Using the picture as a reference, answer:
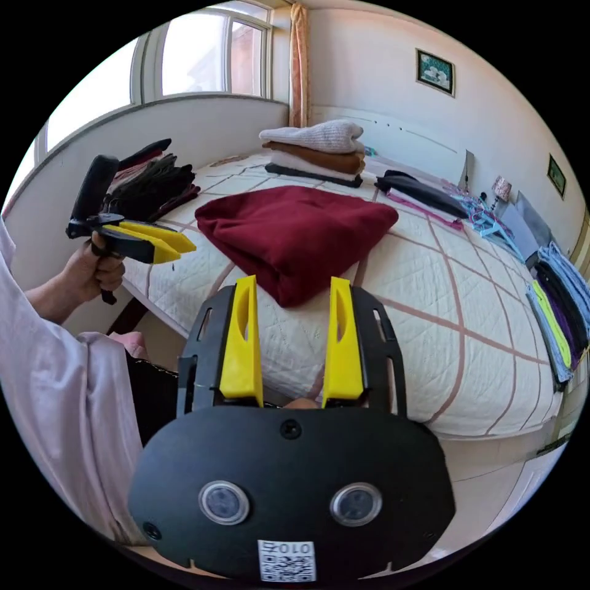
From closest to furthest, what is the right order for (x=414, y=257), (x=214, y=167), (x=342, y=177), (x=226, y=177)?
1. (x=414, y=257)
2. (x=342, y=177)
3. (x=226, y=177)
4. (x=214, y=167)

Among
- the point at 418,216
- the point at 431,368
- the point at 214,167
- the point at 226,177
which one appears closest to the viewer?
the point at 431,368

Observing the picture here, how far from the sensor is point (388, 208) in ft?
0.917

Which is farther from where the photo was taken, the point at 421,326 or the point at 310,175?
the point at 310,175

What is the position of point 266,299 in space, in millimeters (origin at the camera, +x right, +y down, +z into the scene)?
(-41, -3, 236)

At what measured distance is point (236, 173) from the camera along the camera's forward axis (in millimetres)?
632

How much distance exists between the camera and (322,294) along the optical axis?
0.775 feet

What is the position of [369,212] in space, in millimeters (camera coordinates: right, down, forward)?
(131, -157, 264)

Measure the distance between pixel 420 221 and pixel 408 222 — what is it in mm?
70

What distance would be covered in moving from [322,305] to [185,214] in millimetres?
454

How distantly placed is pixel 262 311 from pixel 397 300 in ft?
0.646

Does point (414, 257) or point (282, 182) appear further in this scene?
point (282, 182)

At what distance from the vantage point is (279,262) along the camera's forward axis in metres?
0.201

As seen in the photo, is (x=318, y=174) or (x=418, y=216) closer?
(x=418, y=216)

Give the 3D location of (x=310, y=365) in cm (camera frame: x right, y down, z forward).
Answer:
(1.8, 8.1, 20.9)

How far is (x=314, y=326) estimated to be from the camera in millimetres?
214

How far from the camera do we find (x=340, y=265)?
23.9 cm

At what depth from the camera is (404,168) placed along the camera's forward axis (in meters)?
1.118

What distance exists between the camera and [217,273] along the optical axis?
0.263 meters

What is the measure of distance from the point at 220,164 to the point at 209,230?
0.945 meters

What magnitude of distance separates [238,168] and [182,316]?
2.743ft

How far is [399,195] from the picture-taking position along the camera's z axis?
0.455 metres

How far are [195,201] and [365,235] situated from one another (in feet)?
1.758
